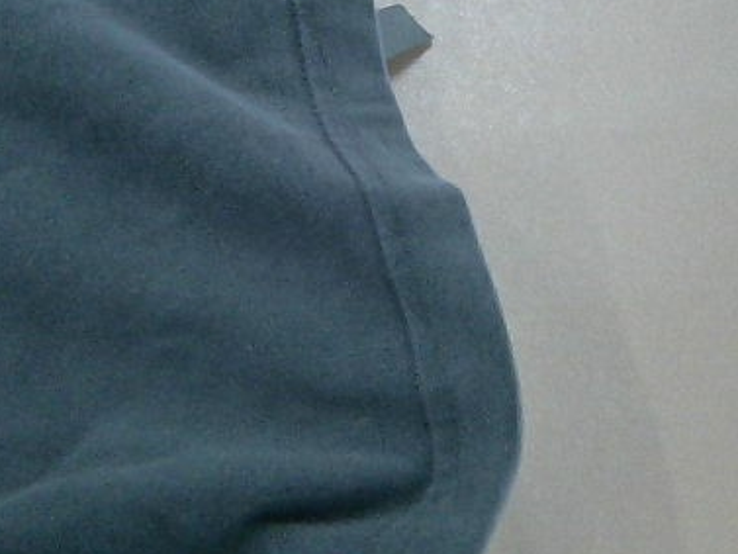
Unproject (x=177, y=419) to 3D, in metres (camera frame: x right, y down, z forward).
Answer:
(-0.044, 0.033, 0.210)

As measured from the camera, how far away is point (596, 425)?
23.1 cm

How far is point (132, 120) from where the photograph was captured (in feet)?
0.746

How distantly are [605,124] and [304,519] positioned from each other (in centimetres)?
13.9

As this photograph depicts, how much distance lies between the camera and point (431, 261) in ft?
0.704

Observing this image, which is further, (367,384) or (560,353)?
(560,353)

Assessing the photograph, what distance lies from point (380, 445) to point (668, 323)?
0.086 meters

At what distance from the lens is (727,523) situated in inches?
8.90

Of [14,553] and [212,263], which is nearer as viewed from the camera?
[14,553]

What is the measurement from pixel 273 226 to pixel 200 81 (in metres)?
0.046

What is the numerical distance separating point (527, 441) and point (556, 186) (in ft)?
0.231

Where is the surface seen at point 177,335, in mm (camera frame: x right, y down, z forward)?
(-46, 14, 217)

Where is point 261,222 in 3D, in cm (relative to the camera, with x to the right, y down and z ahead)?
(-2.7, -1.4, 22.2)

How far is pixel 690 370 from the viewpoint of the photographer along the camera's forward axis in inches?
9.35

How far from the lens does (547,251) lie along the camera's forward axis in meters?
0.245

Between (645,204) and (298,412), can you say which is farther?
(645,204)

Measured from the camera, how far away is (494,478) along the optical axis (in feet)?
0.650

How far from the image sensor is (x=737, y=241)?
0.250 meters

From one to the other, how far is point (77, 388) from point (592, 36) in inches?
6.91

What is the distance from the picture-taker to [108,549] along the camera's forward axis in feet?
0.638

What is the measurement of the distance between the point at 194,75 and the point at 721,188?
14.8 cm

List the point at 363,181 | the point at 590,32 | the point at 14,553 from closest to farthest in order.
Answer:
1. the point at 14,553
2. the point at 363,181
3. the point at 590,32

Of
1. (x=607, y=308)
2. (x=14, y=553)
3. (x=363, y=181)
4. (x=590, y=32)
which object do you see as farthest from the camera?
(x=590, y=32)
